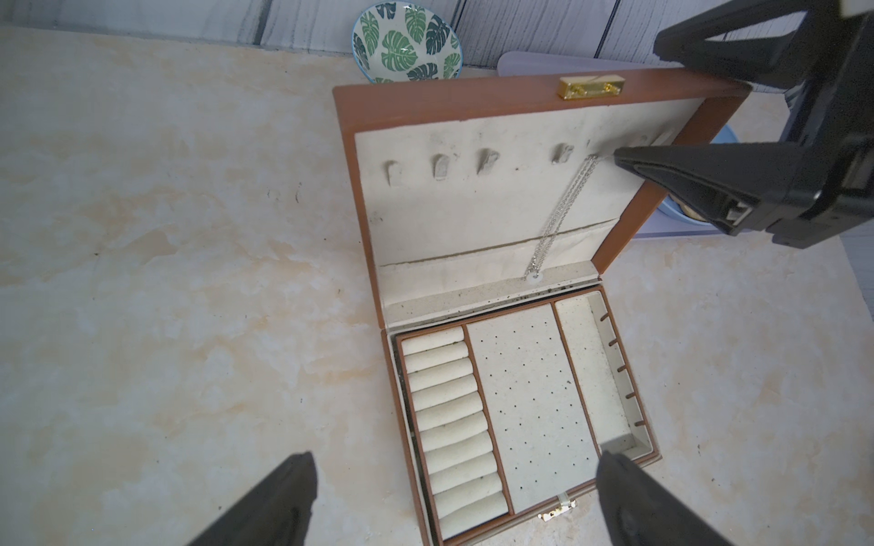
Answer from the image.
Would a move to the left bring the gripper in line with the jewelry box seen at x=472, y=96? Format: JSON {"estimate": false}
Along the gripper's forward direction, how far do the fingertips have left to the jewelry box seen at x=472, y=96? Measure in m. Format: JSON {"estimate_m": 0.090}
